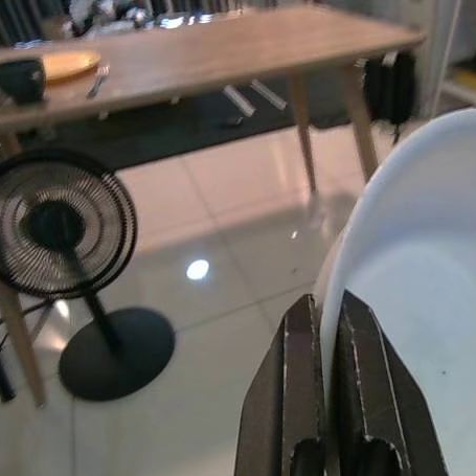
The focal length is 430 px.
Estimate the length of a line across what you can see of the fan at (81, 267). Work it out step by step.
Real size ~ 58.9 cm
Opposite edges: (11, 158), (153, 378)
Apparent size = sqrt((153 - 11)**2 + (378 - 158)**2) = 262 px
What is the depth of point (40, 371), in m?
1.12
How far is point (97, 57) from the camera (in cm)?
89.9
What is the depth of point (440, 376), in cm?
13.3
